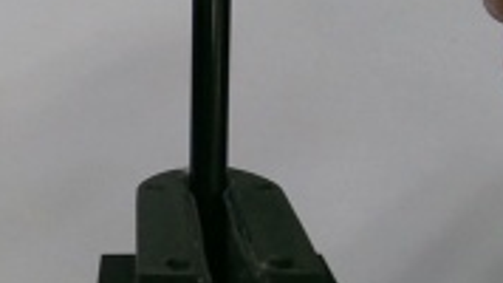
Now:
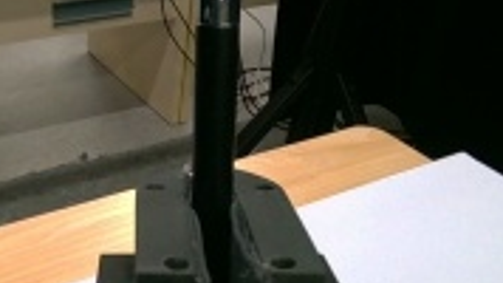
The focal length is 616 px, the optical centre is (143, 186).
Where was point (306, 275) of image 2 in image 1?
on the gripper
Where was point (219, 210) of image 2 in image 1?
on the gripper
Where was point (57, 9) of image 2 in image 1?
out of view
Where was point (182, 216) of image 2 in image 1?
on the gripper
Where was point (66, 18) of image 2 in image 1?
out of view
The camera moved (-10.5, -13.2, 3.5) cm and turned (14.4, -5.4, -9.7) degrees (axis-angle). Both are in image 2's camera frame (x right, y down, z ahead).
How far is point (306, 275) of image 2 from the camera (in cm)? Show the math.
Match in image 1: it moves with the camera, so can't triangulate
Estimated depth ≈ 7.7 cm
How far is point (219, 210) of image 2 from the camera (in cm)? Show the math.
Match in image 1: it moves with the camera, so can't triangulate
Estimated depth ≈ 9.6 cm
